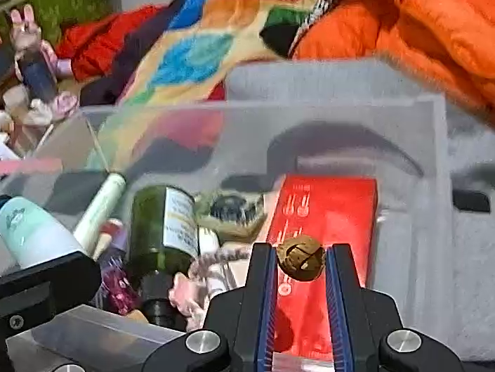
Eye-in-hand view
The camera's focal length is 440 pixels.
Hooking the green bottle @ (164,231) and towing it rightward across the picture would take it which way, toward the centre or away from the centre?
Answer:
Toward the centre
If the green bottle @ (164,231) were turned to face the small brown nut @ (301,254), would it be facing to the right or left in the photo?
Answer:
Right
